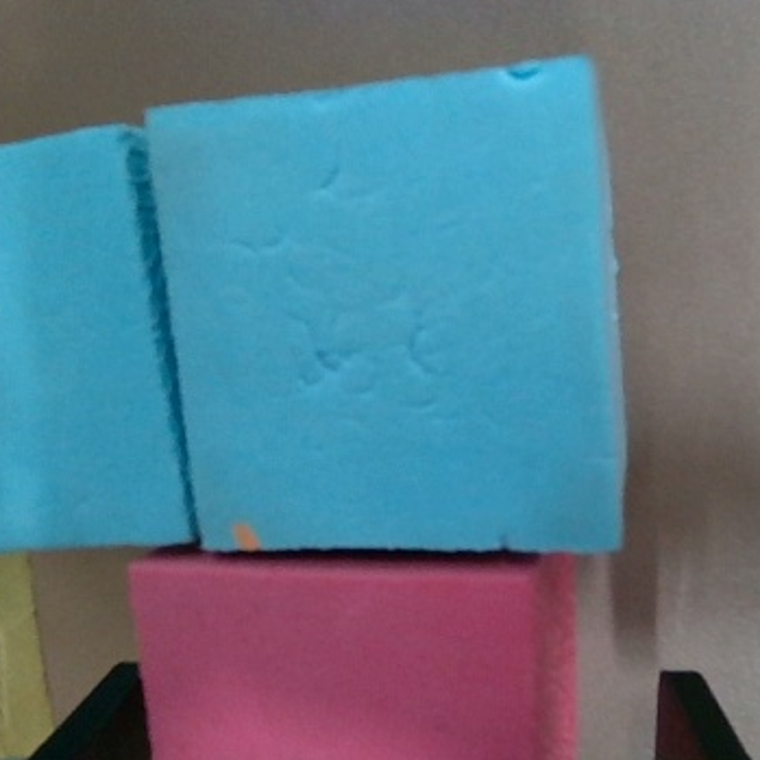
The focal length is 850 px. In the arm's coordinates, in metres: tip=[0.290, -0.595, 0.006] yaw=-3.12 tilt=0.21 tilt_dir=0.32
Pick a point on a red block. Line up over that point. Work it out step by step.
Red block: at (349, 724)
Spot straight below the gripper: (411, 714)
Offset right in the image ≈ 0.005 m (measured parallel to the ground, though from here the point appears left of the landing spot)
Offset up in the image ≈ 0.025 m
Image right, in the arm's axes = (cos(yaw), sin(yaw)) = (cos(-3.12), sin(-3.12)) = (-1.000, -0.022)
Image up, in the arm's axes = (-sin(yaw), cos(yaw)) = (0.022, -1.000)
Move = offset right · image right + offset up · image up = 0.005 · (-1.000, -0.022) + 0.025 · (0.022, -1.000) = (-0.004, -0.025) m
Target = tip + move = (0.290, -0.595) + (-0.004, -0.025) = (0.286, -0.620) m
Length of the move = √((-0.004)² + (-0.025)²) = 0.025 m
Lined up already (within 0.02 m)? 0.025 ≥ 0.02, so no
